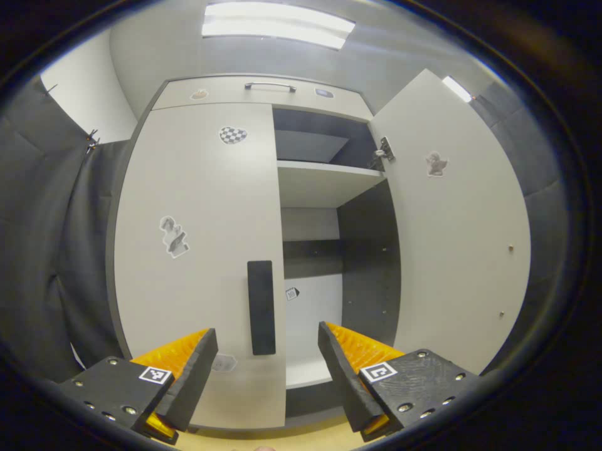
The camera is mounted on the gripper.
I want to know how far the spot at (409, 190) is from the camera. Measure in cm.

34.2cm

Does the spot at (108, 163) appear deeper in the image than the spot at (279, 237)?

yes

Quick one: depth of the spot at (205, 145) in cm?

27.6cm

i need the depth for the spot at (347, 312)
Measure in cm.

58.4cm

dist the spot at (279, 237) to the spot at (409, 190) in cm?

27.0cm

